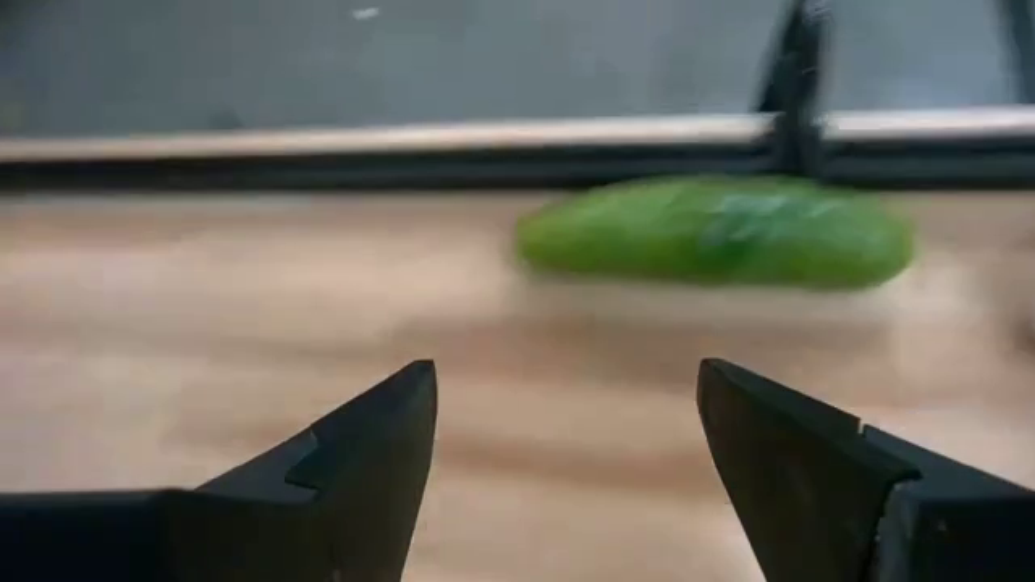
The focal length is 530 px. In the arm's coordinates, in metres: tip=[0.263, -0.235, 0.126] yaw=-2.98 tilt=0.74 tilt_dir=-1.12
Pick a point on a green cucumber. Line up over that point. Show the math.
Green cucumber: at (717, 231)
Going straight down, the gripper lands at: (626, 431)
Gap right in the image ≈ 0.042 m
Gap up in the image ≈ 0.072 m
Image right, in the arm's axes = (cos(yaw), sin(yaw)) = (cos(-2.98), sin(-2.98)) = (-0.987, -0.161)
Image up, in the arm's axes = (-sin(yaw), cos(yaw)) = (0.161, -0.987)
Move = gap right × image right + gap up × image up = 0.042 × (-0.987, -0.161) + 0.072 × (0.161, -0.987) = (-0.030, -0.078) m
New position = tip + move = (0.263, -0.235) + (-0.030, -0.078) = (0.233, -0.313) m
Length of the move = √((-0.030)² + (-0.078)²) = 0.084 m
Lined up already (within 0.02 m)? 0.084 ≥ 0.02, so no
